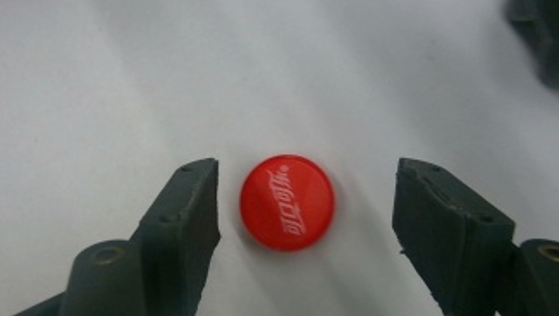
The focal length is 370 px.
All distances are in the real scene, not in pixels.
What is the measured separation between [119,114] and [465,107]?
122mm

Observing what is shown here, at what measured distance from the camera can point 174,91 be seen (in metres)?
0.14

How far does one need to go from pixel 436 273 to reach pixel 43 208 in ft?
0.42

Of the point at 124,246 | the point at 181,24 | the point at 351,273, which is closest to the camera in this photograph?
the point at 124,246

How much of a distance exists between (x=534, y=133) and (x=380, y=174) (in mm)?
53

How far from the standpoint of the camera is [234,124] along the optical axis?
0.13 meters

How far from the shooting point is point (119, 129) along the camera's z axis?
0.13 m

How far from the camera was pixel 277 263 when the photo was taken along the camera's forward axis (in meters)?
0.12

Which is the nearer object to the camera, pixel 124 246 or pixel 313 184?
pixel 124 246

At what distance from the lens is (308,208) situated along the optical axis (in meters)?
0.12

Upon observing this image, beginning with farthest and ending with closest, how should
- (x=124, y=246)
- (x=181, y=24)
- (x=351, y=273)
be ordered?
(x=181, y=24), (x=351, y=273), (x=124, y=246)

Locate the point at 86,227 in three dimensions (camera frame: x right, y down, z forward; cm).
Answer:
(-6.7, 2.4, 12.7)

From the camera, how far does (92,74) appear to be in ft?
0.45

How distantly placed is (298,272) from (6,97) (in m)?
0.13

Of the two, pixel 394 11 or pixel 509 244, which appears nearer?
pixel 509 244

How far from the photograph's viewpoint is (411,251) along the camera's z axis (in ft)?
0.30

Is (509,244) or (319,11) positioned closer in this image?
(509,244)

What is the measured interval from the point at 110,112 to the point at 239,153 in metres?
0.05

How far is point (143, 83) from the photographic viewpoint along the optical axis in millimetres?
137

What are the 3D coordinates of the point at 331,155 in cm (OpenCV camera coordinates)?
(1.8, -0.1, 12.8)

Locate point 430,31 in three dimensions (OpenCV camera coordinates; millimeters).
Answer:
(54, -45, 135)

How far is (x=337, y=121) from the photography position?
0.13 m

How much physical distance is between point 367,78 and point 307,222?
0.06m
